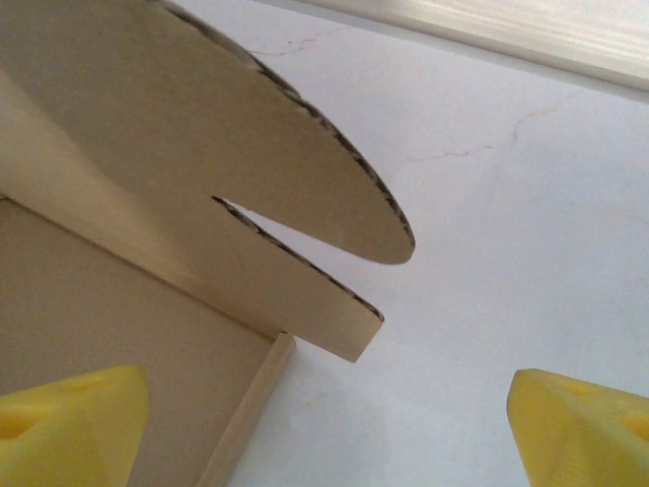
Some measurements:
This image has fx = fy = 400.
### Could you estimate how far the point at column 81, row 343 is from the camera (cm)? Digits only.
28.4

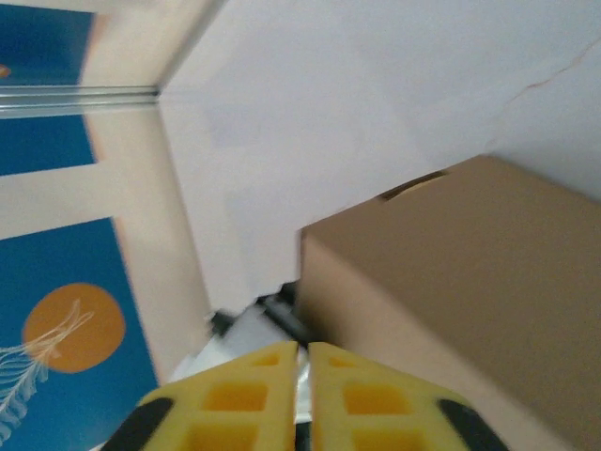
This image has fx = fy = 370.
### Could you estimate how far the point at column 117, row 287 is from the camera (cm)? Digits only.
72.3

